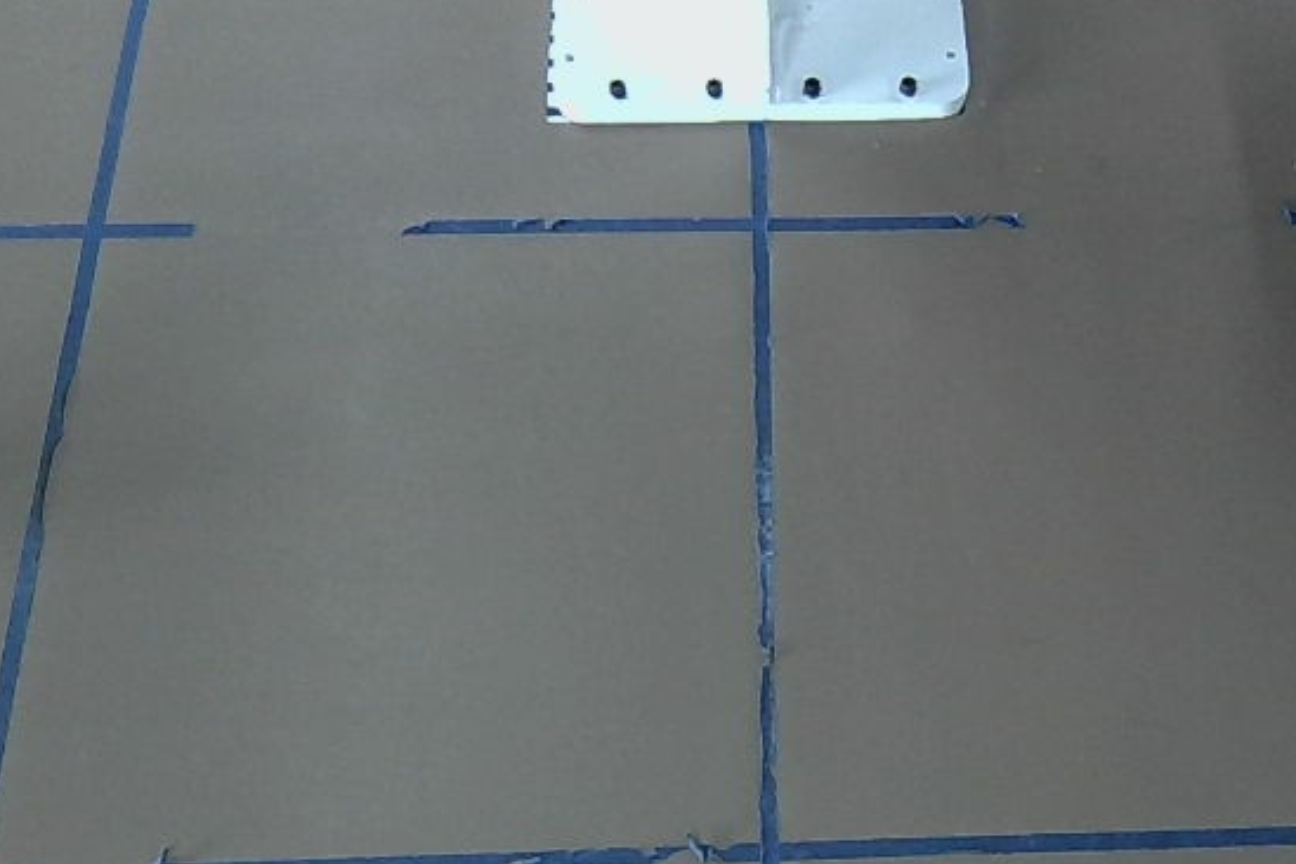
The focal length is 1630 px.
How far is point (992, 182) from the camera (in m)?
1.020
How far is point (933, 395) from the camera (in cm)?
95.7
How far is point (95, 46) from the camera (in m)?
1.028
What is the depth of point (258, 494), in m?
0.906
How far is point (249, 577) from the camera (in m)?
0.885
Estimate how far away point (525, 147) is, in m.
1.015
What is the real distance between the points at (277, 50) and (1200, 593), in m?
0.671
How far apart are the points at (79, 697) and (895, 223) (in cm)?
53.9
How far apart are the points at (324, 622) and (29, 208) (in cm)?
33.7
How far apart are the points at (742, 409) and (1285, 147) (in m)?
0.400
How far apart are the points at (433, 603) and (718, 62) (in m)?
0.399
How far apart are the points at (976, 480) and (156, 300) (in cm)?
49.1
